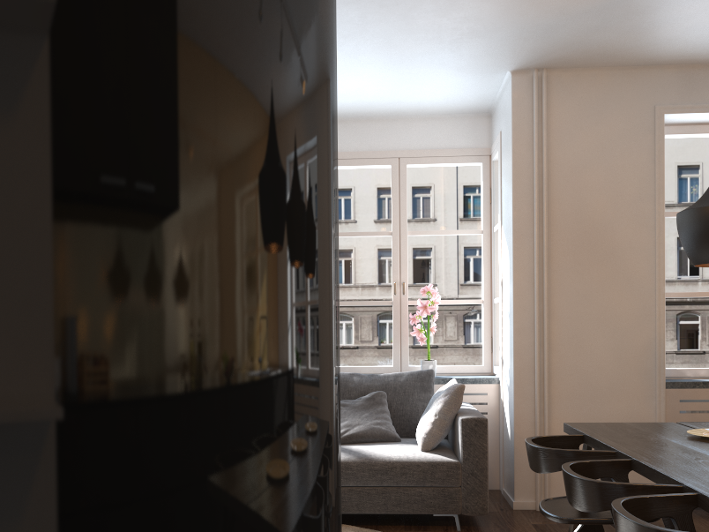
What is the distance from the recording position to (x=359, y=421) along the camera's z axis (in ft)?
16.2

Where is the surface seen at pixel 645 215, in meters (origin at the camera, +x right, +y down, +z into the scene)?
(1.83, -0.31, 5.01)

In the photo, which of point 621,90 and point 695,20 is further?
point 621,90

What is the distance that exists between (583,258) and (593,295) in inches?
9.5

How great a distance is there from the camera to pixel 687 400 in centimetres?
504

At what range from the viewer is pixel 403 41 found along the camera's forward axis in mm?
4592

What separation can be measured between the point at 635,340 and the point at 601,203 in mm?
894

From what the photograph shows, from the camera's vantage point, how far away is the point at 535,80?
5076mm

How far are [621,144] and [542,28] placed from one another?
3.41 ft

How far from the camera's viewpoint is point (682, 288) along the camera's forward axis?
49.1 m

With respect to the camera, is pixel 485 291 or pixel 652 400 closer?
pixel 652 400

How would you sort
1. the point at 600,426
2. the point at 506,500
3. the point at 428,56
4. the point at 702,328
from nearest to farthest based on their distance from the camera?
1. the point at 600,426
2. the point at 428,56
3. the point at 506,500
4. the point at 702,328

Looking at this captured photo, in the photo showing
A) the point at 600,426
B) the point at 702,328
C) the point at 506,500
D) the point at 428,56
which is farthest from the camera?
the point at 702,328

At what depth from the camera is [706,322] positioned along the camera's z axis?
4834 cm

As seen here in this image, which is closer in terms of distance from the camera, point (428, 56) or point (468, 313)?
point (428, 56)

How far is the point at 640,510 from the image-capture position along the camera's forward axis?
2.14 meters

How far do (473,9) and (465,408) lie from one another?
2.31 metres

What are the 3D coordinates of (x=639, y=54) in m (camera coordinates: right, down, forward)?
(1.71, -1.26, 4.86)

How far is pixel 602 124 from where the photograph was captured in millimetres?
5071

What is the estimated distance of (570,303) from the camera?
4.98 metres

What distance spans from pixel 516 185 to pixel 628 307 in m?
1.04

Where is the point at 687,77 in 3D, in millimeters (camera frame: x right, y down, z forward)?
(2080, -1168, 5072)

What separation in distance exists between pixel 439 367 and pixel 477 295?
53.1 meters
